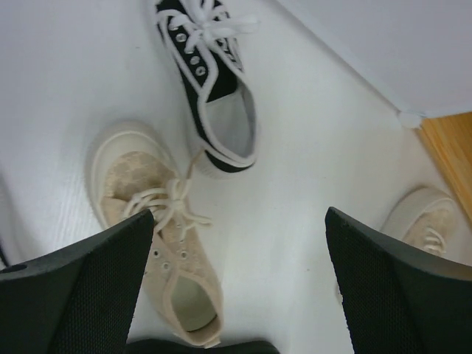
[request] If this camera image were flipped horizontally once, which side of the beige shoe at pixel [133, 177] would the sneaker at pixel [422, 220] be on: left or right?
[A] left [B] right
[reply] [A] left
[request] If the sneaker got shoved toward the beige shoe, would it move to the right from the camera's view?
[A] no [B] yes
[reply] [A] no
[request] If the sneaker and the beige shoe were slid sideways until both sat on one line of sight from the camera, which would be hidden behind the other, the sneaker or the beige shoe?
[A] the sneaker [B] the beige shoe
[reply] [A] the sneaker
